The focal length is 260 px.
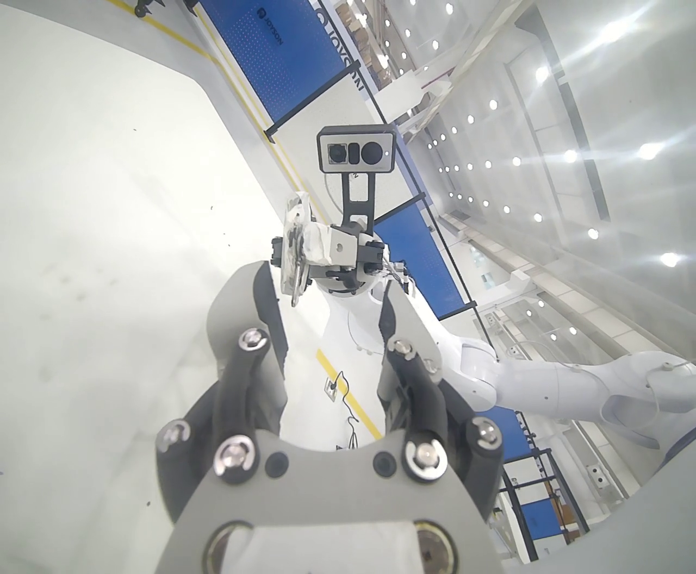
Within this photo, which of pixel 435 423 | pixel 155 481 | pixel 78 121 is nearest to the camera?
pixel 435 423

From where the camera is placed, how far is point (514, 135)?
472.5 centimetres

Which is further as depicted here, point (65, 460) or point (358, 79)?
point (358, 79)

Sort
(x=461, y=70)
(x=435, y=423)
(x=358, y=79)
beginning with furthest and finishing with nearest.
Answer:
(x=461, y=70), (x=358, y=79), (x=435, y=423)

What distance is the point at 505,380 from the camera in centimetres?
44.0

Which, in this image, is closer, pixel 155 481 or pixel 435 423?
pixel 435 423

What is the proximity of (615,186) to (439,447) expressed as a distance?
5.446m

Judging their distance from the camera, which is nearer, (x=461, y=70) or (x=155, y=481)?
(x=155, y=481)

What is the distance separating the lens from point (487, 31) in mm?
3620

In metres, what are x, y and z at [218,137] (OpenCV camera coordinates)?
(-0.239, -0.298, 0.509)

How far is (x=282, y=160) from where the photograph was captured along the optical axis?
2856 millimetres

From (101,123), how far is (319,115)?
9.243 ft

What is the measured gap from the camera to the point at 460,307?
3.288 metres

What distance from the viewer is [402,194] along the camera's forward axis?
2842mm

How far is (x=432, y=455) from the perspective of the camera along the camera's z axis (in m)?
0.060

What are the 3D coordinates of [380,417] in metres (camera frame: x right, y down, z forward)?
(0.363, 1.118, 2.208)

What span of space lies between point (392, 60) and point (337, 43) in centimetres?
428.9

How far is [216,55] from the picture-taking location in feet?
8.098

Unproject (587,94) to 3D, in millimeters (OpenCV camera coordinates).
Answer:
(3422, -2632, 3191)

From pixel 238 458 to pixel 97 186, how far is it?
12.58 inches

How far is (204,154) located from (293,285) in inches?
17.07

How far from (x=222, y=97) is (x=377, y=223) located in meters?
1.945

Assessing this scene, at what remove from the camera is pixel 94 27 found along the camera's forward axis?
1.178m
